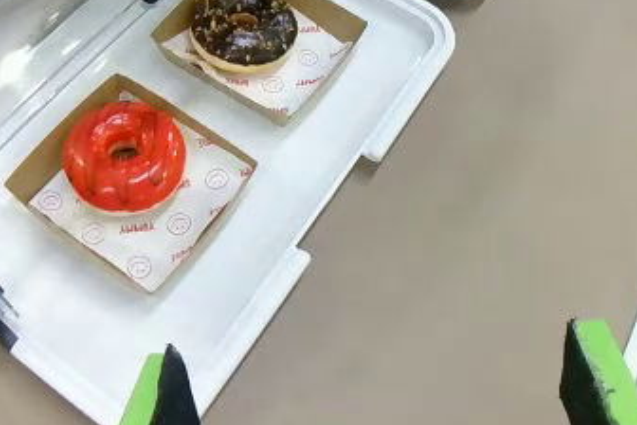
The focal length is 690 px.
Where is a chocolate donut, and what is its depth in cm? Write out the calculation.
Pixel: (243, 25)
Edges: (192, 25), (296, 25)
Apparent size = 296 - 192 = 104 px
Real size ~ 9.0 cm
Distance from the camera = focal length * real size / apparent size = 690 * 9.0 / 104 = 59.7 cm
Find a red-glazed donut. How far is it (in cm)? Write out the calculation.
Pixel: (124, 150)
Edges: (65, 156), (184, 156)
Apparent size = 184 - 65 = 119 px
Real size ~ 8.9 cm
Distance from the camera = focal length * real size / apparent size = 690 * 8.9 / 119 = 51.6 cm
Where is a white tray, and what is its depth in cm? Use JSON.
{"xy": [86, 329], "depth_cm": 45.1}
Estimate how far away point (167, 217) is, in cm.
50.1
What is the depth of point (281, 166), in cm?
53.9
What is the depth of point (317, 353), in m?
0.473
